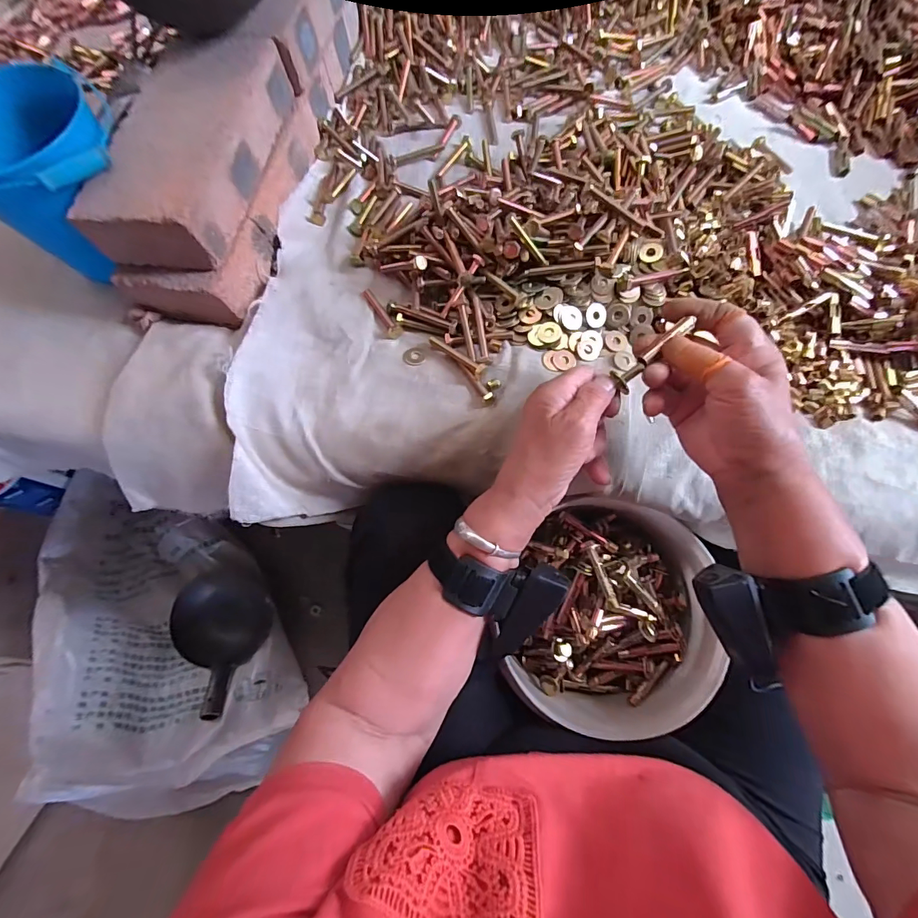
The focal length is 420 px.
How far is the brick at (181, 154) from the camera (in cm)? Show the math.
Edge pixels: (260, 38), (130, 267)
True size ≈ 24.3 cm
Size in the image = √((260 − 130)² + (267 − 38)²) = 263 px
Distance from the camera = focal length × true size ÷ size in the image = 420 × 24.3 ÷ 263 = 38.8 cm
